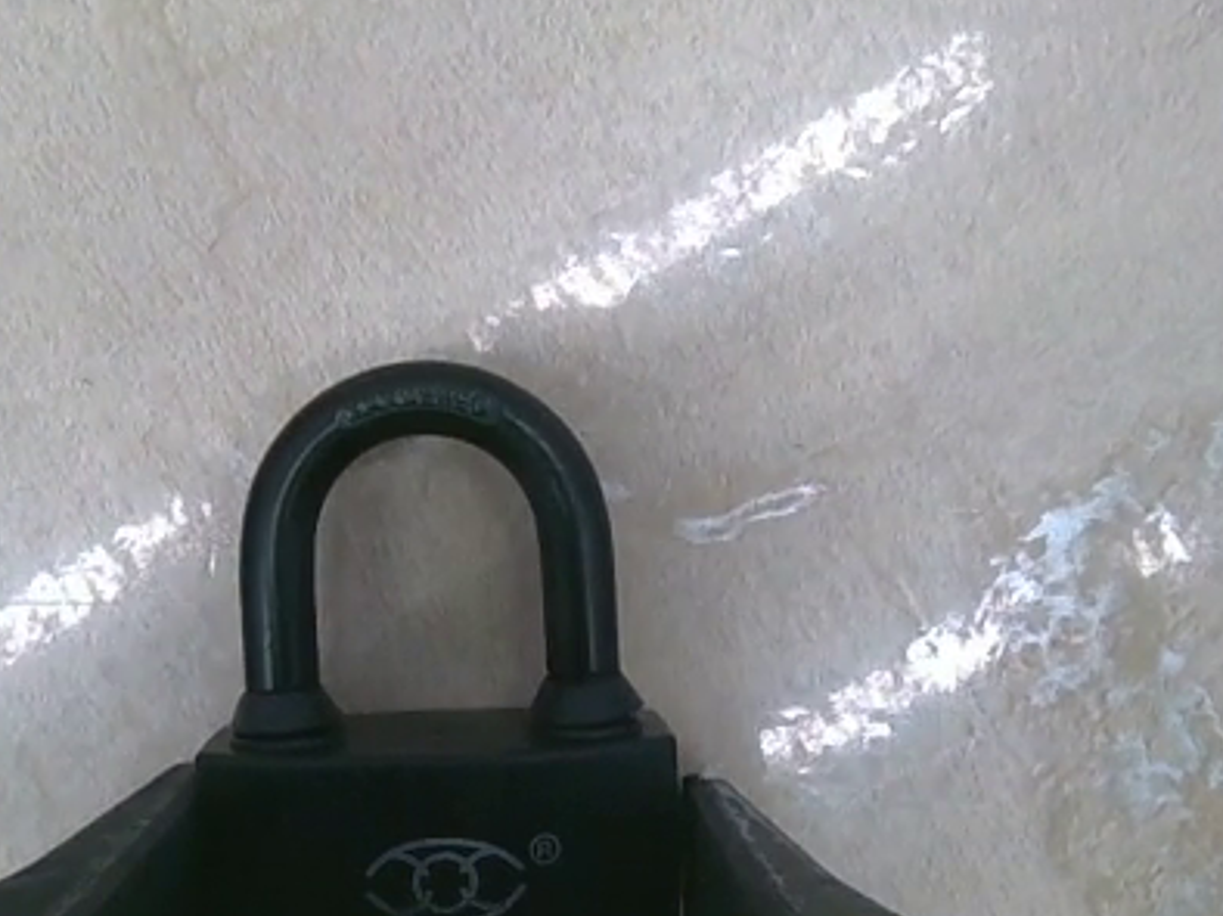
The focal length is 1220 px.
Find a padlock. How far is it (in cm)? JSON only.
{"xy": [442, 914], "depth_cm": 12.6}
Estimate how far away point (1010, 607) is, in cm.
14.7
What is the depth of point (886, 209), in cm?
14.0
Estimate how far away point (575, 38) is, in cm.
13.8
